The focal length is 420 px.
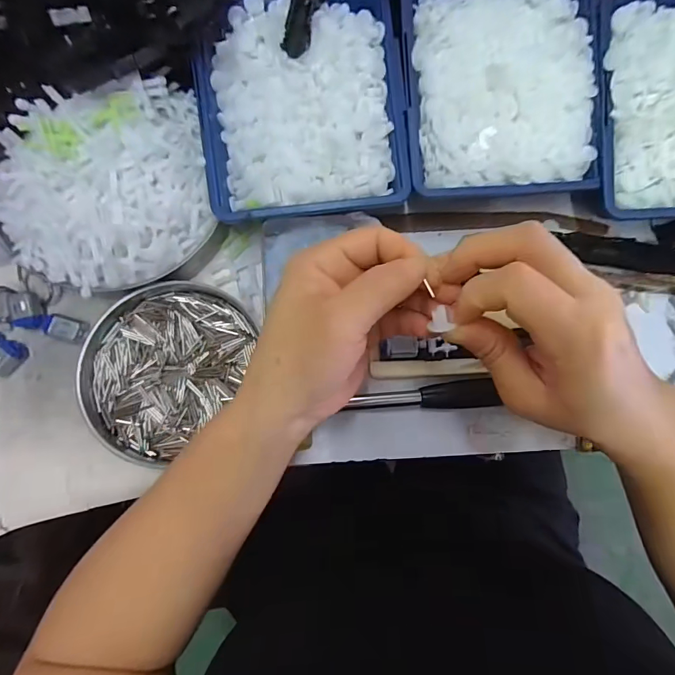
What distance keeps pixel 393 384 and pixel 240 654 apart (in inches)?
9.50

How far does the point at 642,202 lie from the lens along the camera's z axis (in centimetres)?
29.2

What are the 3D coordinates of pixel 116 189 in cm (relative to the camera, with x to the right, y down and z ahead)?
(-15.5, -10.4, 30.5)

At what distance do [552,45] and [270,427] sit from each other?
0.327 meters

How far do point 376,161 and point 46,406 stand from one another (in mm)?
310

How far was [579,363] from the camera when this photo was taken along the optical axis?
0.168 m

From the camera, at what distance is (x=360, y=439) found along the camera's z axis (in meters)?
0.317

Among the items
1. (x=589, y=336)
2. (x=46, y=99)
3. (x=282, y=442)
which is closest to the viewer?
(x=589, y=336)

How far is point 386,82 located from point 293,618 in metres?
0.438

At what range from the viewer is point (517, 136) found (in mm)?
300

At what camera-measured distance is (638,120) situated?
0.292 metres

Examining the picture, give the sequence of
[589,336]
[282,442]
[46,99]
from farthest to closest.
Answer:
1. [46,99]
2. [282,442]
3. [589,336]

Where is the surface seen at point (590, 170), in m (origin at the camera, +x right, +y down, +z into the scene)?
(0.187, -0.123, 0.304)

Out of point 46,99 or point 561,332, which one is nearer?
point 561,332

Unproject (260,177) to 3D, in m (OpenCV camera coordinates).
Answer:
(-0.054, -0.114, 0.306)

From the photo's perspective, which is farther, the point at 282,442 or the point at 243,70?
the point at 243,70

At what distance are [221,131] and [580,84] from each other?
262 millimetres

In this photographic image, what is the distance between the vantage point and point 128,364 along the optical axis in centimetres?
32.3

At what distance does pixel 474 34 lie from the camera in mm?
302

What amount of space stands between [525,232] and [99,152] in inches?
11.06

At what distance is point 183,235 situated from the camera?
1.060 feet

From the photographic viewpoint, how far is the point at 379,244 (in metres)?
0.203

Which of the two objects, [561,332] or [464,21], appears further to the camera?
[464,21]
